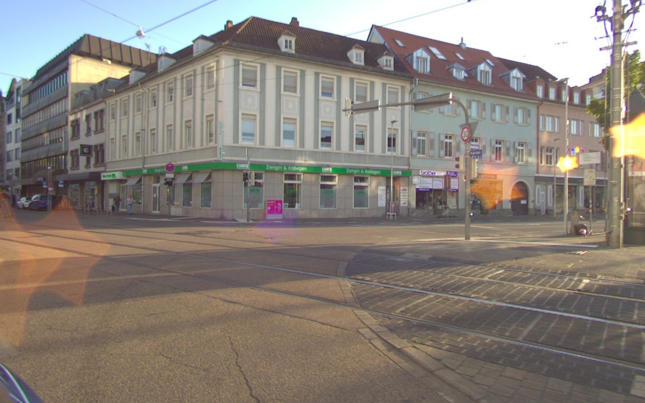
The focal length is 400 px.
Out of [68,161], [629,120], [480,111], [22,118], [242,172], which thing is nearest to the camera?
[629,120]

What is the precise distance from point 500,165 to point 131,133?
112 feet

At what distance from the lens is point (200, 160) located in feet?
93.0

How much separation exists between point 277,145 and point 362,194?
7.65 metres

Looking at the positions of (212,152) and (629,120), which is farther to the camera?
(212,152)

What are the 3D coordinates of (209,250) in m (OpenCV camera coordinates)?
(-2.94, 1.25, 10.52)

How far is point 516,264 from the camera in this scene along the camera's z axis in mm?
8666

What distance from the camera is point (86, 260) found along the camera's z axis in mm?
8863

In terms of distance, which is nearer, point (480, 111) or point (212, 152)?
point (212, 152)

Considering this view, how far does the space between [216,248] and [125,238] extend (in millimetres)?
4481

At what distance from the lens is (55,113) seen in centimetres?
5253

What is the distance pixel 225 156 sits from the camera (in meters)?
26.6

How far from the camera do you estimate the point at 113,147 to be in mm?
40026

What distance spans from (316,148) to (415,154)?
888cm

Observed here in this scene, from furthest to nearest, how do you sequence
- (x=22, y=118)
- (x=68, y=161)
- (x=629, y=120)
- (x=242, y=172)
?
(x=22, y=118), (x=68, y=161), (x=242, y=172), (x=629, y=120)

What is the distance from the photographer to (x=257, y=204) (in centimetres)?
2755

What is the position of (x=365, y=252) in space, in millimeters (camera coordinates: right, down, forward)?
(1161, 1314, 10590)

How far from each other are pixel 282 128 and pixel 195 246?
17903mm

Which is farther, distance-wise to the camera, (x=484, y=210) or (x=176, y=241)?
(x=484, y=210)

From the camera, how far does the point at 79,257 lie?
932 centimetres

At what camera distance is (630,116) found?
13.2m

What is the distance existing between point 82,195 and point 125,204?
17.0 meters

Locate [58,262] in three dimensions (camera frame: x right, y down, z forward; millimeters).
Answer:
(-5555, 1255, 8623)
